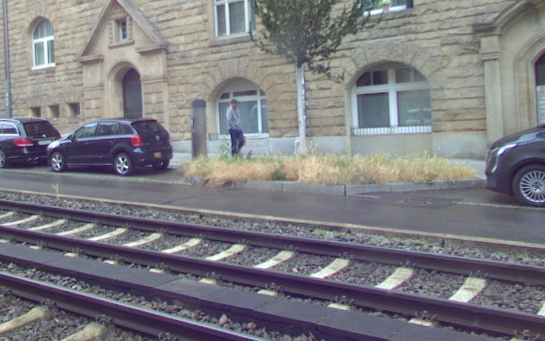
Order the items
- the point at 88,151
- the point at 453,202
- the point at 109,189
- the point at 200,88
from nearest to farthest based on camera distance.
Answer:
the point at 453,202 < the point at 109,189 < the point at 88,151 < the point at 200,88

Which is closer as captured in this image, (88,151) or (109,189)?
(109,189)

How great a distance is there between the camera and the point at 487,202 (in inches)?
431

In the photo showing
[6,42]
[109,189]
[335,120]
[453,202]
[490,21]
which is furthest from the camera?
[6,42]

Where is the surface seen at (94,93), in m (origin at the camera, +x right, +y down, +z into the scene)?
(-6.43, -2.68, 21.49)

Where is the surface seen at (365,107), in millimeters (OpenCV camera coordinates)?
(2424, -1680, 17200)

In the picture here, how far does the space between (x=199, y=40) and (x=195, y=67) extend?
83cm

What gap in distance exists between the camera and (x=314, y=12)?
12.7m

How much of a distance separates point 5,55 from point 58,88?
3682 millimetres

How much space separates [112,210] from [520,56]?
10032 mm

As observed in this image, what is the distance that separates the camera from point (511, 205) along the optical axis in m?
10.6

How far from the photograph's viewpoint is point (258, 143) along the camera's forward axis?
60.2 ft

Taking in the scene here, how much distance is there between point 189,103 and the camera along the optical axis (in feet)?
63.8

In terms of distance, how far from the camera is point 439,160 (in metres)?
13.3

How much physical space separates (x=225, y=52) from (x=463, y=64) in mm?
6843

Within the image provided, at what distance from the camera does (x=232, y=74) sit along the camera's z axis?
731 inches

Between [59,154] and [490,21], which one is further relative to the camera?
[59,154]

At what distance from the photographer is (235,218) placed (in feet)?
28.1

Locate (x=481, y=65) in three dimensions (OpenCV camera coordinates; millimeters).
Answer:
(4739, -2388, 15164)

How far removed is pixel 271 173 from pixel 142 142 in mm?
3963

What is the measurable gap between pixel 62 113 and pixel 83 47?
2.91 m

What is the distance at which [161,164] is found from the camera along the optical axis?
52.3ft

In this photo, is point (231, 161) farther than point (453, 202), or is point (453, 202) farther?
point (231, 161)
